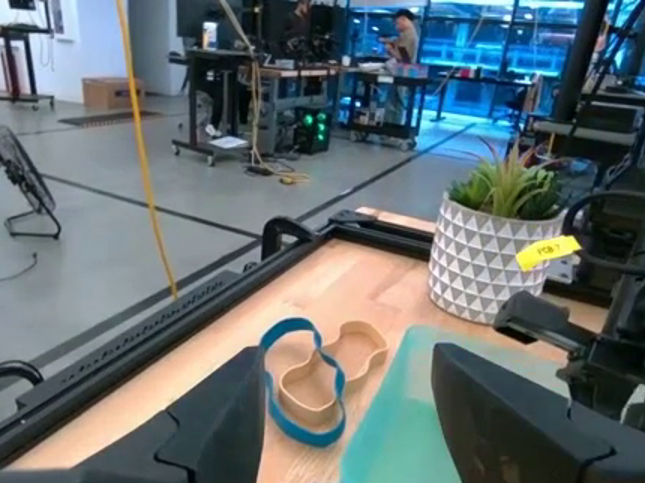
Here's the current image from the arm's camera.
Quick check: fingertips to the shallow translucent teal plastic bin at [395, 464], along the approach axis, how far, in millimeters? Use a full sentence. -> The axial distance from the jaws to the shallow translucent teal plastic bin is 183 mm.
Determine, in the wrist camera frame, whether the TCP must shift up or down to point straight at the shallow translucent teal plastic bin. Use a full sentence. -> For the fingers to point right at the shallow translucent teal plastic bin, the wrist-cam view says move down.
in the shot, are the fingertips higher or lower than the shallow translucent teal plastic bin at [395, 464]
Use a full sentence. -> The fingertips are higher in the shot.
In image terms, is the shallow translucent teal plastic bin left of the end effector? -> no
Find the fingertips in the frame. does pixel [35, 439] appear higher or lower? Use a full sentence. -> In the frame, pixel [35, 439] appears lower than the fingertips.
